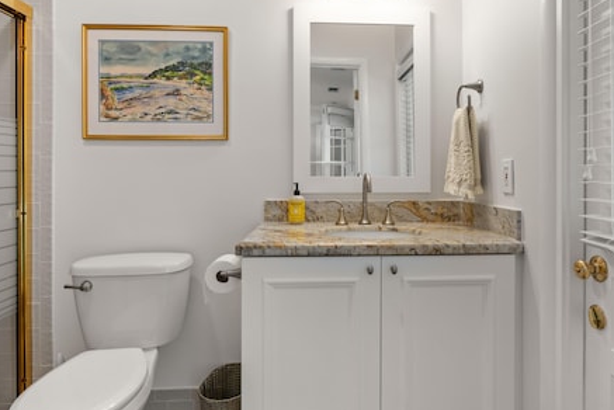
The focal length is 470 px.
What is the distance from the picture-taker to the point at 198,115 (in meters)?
2.08

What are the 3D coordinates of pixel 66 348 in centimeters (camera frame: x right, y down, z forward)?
(-103, 61, 216)

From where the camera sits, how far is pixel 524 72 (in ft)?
4.74

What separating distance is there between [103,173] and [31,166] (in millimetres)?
295

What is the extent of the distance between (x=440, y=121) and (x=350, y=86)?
45cm

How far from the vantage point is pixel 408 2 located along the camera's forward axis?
6.72 feet

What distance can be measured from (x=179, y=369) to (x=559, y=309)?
5.23 feet

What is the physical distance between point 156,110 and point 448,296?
1.44m

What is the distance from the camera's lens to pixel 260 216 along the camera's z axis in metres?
2.12

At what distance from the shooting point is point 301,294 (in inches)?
59.6

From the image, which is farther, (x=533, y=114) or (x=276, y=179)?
(x=276, y=179)

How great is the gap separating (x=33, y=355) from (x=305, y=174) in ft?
4.59

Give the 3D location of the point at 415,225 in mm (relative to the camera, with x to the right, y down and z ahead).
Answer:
(473, 86, 2015)

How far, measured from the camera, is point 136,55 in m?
2.06

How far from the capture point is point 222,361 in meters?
2.16

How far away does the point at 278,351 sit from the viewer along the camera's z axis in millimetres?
1531

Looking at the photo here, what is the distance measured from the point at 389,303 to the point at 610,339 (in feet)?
2.01

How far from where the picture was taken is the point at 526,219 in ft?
4.86

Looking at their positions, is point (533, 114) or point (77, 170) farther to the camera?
point (77, 170)

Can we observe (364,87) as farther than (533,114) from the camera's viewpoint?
Yes

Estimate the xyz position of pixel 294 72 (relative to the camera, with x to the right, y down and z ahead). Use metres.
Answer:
(-0.05, -0.59, 2.04)
